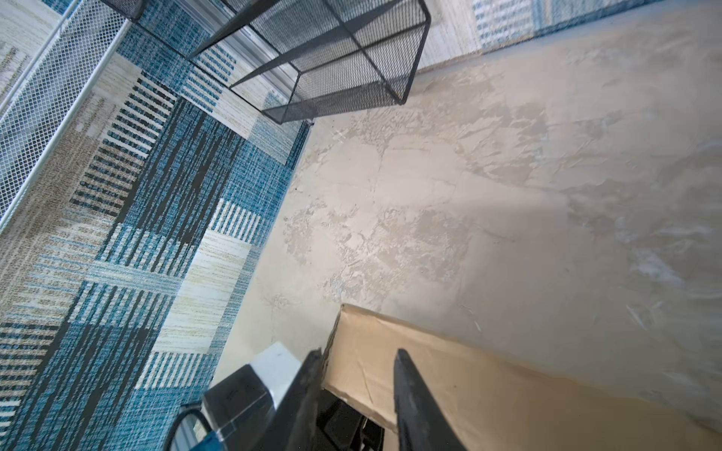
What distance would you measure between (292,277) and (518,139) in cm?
39.8

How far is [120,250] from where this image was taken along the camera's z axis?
46.4cm

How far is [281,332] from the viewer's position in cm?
43.8

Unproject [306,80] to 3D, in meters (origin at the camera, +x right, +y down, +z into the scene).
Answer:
(-0.105, -0.279, 0.531)

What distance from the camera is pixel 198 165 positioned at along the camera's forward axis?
0.53m

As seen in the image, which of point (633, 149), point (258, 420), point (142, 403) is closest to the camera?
point (258, 420)

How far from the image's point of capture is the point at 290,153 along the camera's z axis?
68.2 centimetres

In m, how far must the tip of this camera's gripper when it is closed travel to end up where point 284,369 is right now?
0.06

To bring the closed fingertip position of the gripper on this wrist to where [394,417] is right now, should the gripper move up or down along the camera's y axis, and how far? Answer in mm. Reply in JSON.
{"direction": "down", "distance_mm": 47}

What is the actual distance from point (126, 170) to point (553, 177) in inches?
25.48

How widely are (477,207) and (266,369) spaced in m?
0.26

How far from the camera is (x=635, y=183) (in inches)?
8.55

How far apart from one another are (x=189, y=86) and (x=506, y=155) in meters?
0.58

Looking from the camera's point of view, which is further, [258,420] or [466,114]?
[466,114]

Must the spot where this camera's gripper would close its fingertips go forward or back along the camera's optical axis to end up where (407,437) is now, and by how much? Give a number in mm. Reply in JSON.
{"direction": "back", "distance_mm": 17}

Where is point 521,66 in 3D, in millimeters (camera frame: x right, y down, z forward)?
(210, -186, 324)

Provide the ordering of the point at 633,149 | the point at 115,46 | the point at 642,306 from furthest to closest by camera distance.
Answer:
the point at 115,46 > the point at 633,149 > the point at 642,306

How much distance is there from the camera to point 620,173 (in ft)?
0.74

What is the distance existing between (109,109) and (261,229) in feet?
1.12

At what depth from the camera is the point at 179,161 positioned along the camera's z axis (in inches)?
20.07

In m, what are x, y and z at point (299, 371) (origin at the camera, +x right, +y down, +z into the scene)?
(-0.018, 0.044, 0.080)

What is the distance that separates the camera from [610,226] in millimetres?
218

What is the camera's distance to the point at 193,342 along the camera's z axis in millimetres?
566

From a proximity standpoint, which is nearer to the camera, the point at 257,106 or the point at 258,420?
the point at 258,420

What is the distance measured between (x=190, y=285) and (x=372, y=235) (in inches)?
16.98

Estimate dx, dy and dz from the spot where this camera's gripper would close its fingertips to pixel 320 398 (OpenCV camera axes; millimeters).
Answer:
(-25, 68, 87)

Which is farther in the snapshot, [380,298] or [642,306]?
[380,298]
